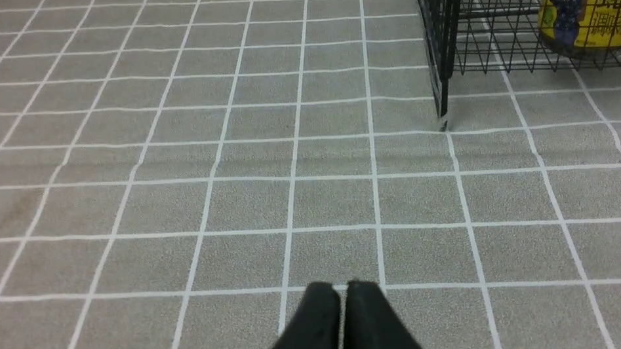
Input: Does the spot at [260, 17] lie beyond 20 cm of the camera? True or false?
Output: True.
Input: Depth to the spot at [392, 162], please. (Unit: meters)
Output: 0.349
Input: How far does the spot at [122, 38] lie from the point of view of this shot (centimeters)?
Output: 48.9
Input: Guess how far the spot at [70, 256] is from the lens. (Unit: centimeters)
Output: 31.2
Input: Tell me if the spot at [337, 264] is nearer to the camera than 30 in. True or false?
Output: True.
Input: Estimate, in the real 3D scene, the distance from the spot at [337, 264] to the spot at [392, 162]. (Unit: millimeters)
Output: 84
